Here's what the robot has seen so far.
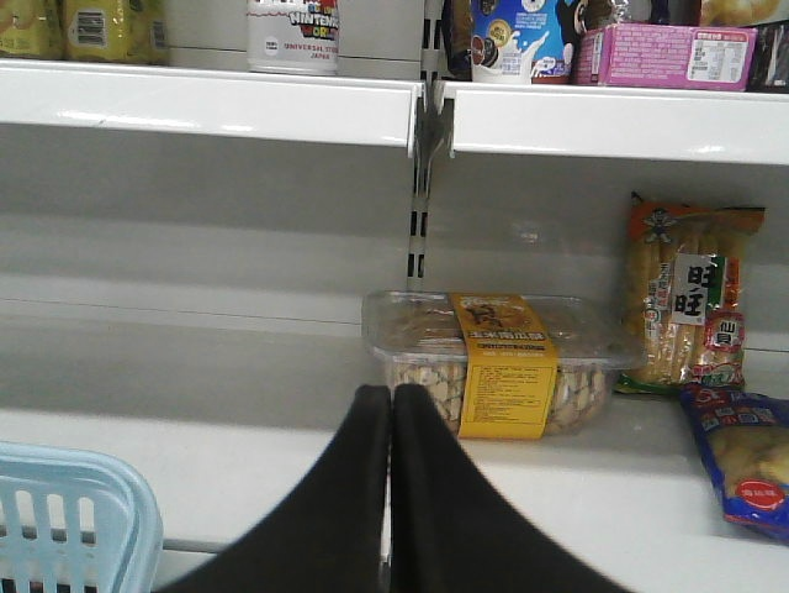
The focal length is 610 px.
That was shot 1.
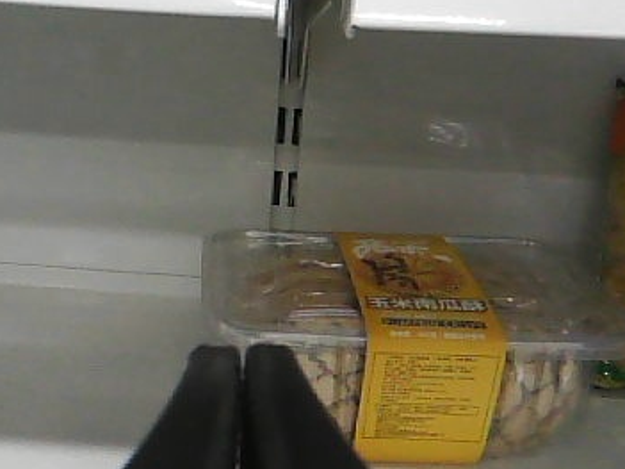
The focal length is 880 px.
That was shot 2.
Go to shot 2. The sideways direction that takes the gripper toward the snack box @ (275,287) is right.
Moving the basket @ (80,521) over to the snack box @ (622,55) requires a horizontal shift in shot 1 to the right.
